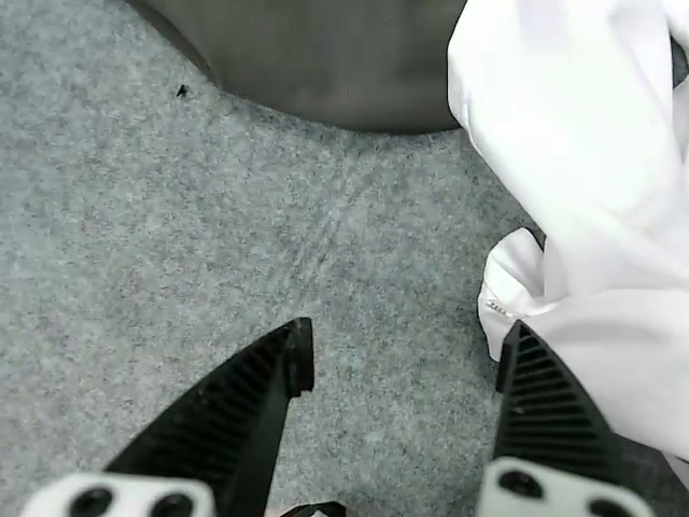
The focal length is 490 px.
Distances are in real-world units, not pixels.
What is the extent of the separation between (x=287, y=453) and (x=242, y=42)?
0.604ft

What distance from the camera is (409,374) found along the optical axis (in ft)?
0.729

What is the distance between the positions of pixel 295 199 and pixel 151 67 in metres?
0.091

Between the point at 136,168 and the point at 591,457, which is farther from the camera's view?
the point at 136,168

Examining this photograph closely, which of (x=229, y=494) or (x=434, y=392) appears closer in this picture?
(x=229, y=494)

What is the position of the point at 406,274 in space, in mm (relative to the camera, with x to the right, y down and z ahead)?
(34, 10, 222)

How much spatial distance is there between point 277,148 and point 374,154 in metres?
0.044

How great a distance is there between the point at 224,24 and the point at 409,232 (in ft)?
0.397

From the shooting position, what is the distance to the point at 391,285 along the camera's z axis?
0.729 ft

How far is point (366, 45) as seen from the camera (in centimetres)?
21.7

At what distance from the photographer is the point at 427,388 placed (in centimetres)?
22.2

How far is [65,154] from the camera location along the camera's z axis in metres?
0.231

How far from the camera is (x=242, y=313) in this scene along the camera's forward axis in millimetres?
226

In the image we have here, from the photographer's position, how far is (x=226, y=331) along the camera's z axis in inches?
8.94

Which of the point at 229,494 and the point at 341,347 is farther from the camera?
the point at 341,347

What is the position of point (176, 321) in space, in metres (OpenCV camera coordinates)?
(-0.072, 0.032, 0.228)

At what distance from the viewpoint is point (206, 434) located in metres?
0.089

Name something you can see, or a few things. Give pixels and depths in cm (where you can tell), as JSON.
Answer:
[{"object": "olive shirt", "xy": [333, 54], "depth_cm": 21.7}, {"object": "white shirt", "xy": [580, 195]}]
